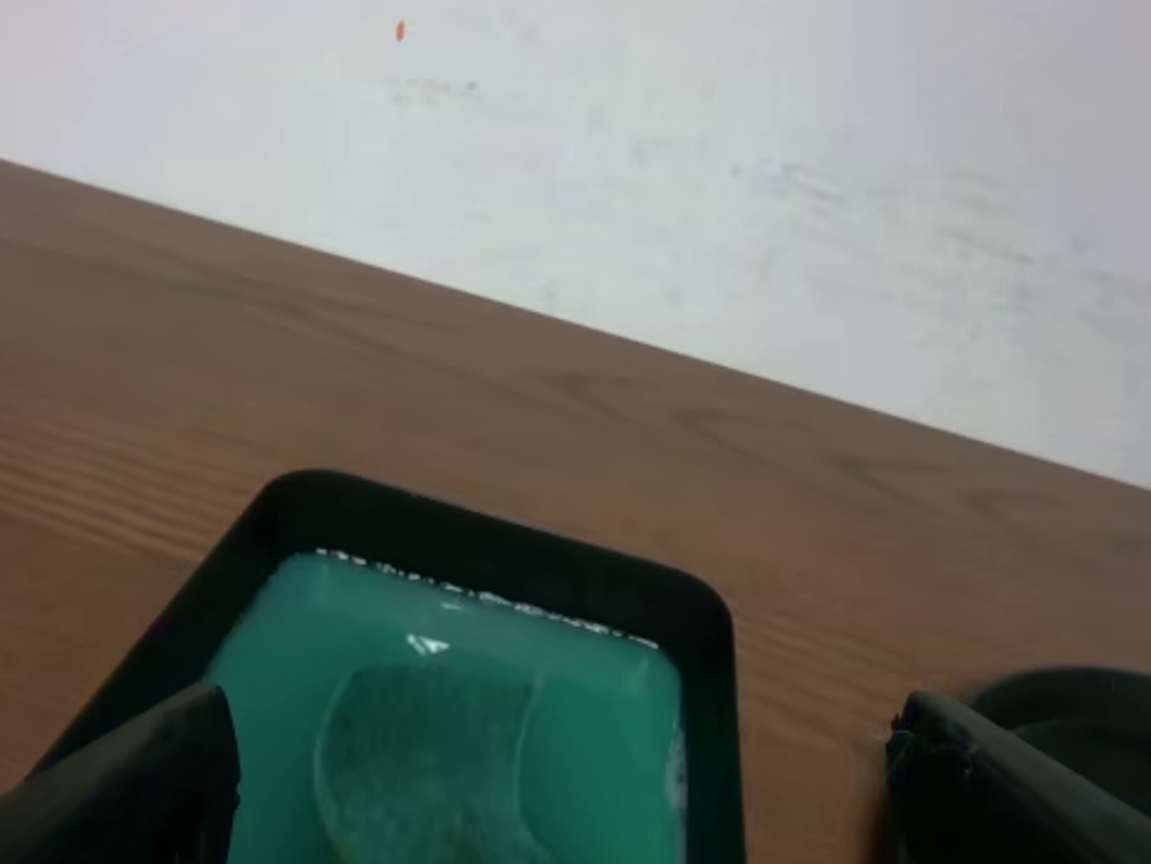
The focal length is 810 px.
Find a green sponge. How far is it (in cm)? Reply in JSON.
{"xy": [424, 726], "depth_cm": 26.2}
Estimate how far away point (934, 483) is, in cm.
53.4
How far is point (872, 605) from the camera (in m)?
0.402
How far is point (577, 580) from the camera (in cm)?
31.3
